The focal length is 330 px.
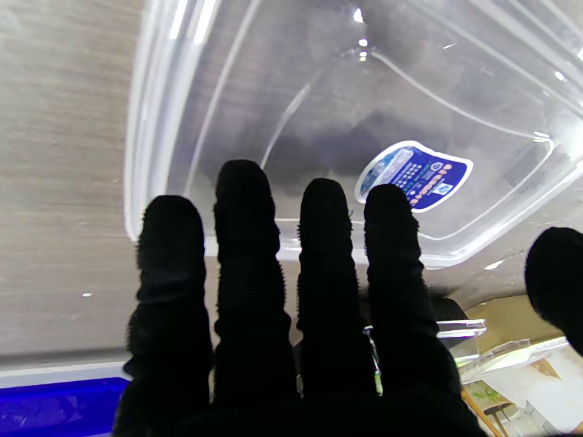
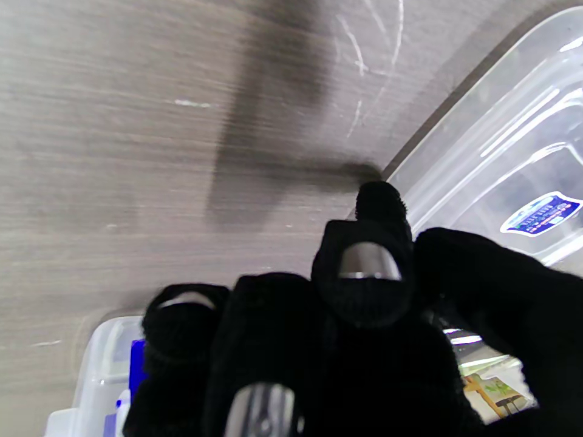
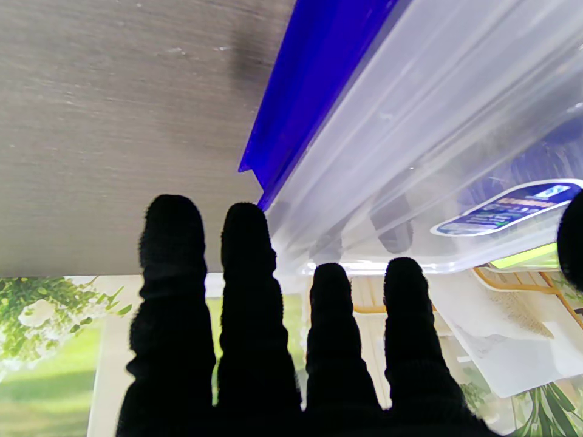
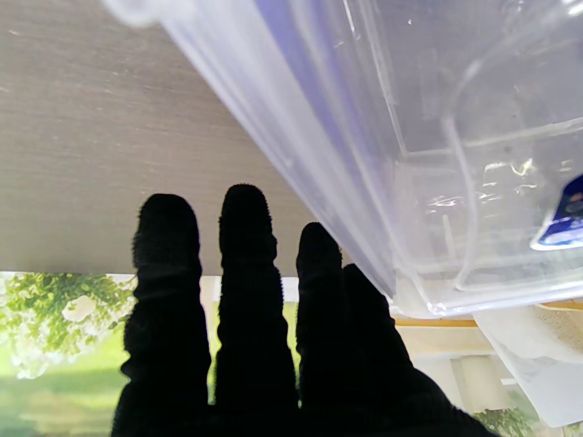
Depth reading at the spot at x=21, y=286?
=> Roughly 0.386 m
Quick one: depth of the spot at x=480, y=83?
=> Roughly 0.119 m
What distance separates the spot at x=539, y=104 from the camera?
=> Roughly 0.128 m
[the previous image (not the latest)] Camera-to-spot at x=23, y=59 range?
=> Roughly 0.130 m
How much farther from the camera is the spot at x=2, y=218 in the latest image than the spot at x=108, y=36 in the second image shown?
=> 0.189 m
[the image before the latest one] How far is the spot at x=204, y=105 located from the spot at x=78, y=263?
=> Roughly 0.291 m
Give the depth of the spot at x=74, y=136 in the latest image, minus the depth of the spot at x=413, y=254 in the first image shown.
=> 0.070 m
